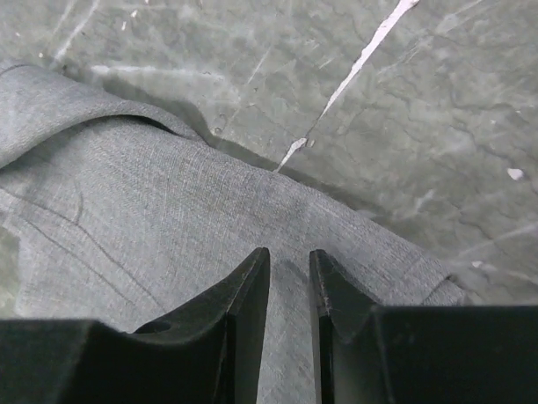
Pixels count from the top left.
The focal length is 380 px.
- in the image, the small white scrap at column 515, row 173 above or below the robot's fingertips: Above.
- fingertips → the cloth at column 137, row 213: 0.09 m.
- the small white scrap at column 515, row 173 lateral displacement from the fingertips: Right by 0.08 m.
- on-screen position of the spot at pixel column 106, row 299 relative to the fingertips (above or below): Below.
